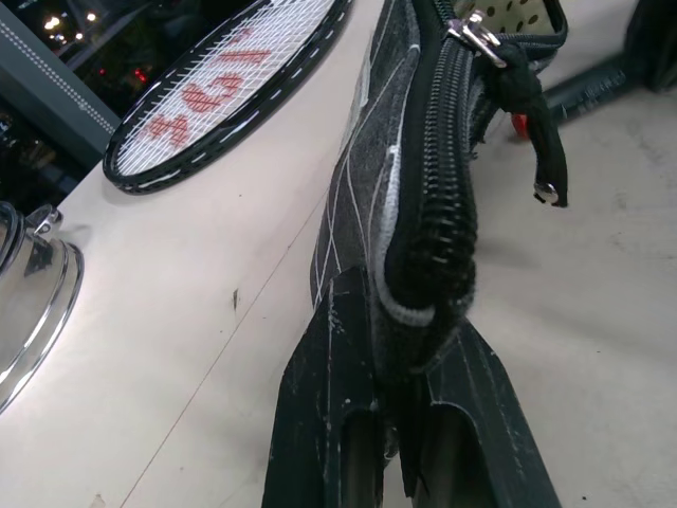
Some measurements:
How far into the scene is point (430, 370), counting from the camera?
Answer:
6.3 cm
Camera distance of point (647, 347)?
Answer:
13.2 cm
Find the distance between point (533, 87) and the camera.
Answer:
8.9 cm
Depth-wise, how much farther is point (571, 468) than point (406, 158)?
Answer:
5.8 cm
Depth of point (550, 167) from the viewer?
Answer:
12.3 cm
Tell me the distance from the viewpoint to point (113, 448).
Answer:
22.3 cm
